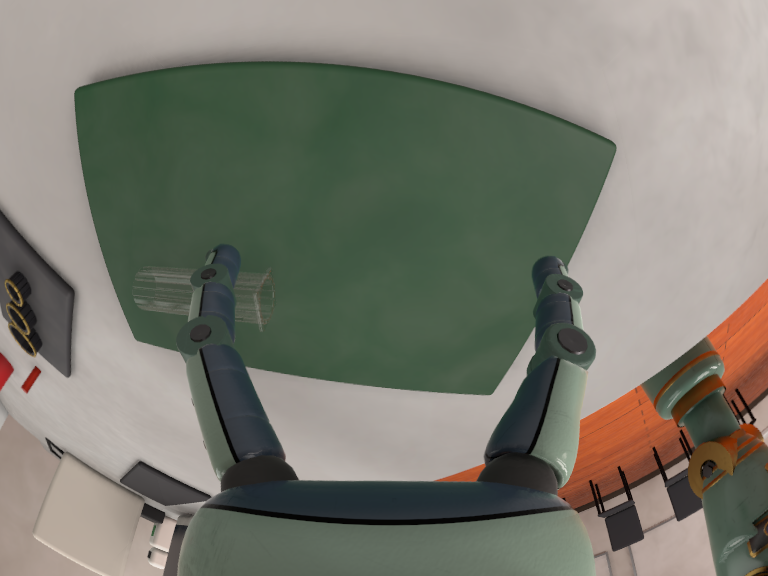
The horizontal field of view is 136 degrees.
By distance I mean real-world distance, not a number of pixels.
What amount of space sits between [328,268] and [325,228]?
0.92 inches

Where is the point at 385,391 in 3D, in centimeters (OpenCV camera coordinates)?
(0.1, 8.5, 25.6)

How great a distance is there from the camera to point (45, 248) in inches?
6.82

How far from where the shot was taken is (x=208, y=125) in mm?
121

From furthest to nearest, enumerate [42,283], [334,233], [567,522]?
[42,283] → [334,233] → [567,522]

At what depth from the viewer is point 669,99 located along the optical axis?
0.11 metres

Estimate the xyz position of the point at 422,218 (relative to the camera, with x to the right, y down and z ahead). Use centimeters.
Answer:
(1.8, -3.3, 15.0)

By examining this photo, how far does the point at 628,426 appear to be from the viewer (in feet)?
6.47

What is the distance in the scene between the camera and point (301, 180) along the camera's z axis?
0.456ft

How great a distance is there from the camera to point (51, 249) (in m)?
0.17

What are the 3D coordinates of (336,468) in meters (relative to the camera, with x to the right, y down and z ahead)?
(-0.060, 0.229, 0.364)

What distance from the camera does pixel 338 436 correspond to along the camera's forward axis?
0.31 m

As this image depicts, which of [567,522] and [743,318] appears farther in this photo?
[743,318]

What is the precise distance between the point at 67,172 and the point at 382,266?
23.4 centimetres

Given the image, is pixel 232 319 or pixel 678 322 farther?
pixel 678 322

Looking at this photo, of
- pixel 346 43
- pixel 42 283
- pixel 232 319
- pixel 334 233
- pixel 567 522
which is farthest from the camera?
pixel 42 283

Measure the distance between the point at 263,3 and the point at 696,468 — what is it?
0.73 m

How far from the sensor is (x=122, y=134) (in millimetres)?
117

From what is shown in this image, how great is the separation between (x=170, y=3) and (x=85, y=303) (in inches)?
10.26

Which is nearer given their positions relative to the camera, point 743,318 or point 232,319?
point 232,319

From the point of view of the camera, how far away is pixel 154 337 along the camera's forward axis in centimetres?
20.7

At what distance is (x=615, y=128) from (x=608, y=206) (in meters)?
0.05

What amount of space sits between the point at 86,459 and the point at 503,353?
125.6cm
